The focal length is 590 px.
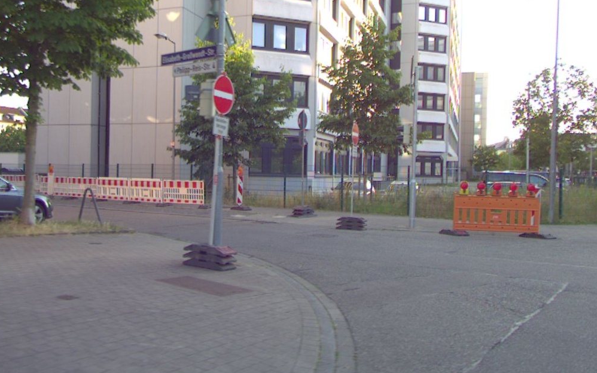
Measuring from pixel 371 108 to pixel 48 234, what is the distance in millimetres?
16448

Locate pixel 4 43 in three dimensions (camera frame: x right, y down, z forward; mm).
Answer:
(-6234, -2936, 11771)

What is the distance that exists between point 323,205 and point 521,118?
7.86 m

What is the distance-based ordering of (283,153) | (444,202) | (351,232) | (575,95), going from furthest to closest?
(283,153)
(575,95)
(444,202)
(351,232)

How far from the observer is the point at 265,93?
2887 cm

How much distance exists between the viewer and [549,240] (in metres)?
15.0

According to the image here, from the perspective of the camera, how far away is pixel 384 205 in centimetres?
2245

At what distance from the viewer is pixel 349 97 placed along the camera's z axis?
24.2 m

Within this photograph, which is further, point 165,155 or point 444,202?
point 165,155

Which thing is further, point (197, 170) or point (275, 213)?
point (197, 170)

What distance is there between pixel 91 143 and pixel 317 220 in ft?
67.6

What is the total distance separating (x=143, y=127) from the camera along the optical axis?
33.2 m

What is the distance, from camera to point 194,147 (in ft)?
88.6

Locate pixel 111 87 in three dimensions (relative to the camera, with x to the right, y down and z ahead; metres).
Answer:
(-11.01, -5.63, 33.73)

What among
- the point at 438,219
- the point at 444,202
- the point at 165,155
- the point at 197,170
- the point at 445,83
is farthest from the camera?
the point at 445,83

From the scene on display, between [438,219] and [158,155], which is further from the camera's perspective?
[158,155]

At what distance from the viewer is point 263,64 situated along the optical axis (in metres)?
34.7

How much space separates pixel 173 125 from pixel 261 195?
18.1ft

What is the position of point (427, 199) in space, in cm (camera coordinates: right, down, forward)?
(457, 44, 2275)

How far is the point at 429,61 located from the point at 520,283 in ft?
206

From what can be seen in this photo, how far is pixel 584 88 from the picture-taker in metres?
23.1

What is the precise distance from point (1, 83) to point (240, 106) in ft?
56.6

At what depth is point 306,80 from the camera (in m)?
36.6
